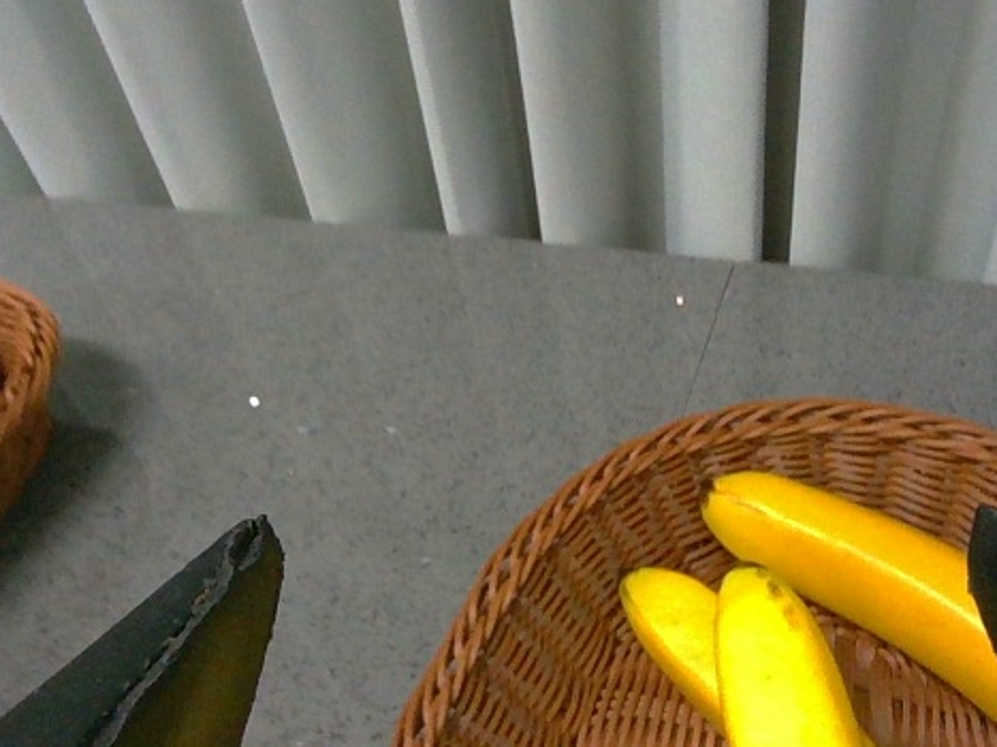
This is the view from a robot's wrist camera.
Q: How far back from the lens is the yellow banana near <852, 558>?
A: 30.8 cm
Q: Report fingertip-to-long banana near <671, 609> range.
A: 22.4 cm
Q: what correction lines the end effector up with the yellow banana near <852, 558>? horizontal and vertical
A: 10.9 cm to the right, then 15.2 cm down
